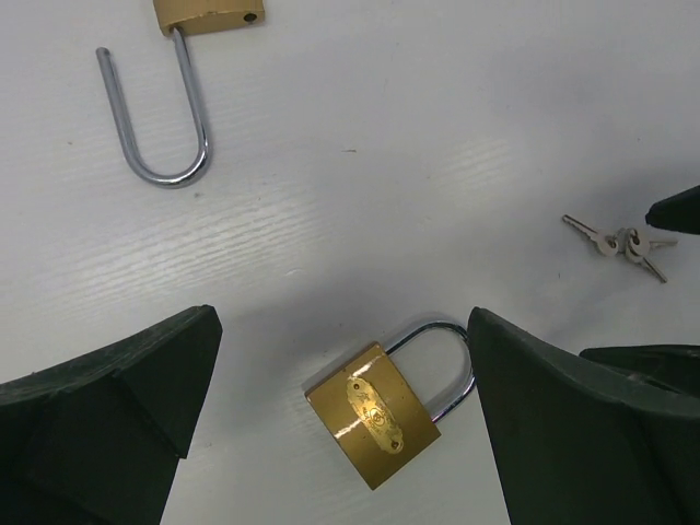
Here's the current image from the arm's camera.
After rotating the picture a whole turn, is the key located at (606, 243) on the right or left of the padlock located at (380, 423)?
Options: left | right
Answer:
right
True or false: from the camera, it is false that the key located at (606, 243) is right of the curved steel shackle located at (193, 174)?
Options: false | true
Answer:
false
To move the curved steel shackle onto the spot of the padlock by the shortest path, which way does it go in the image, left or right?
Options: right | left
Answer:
right
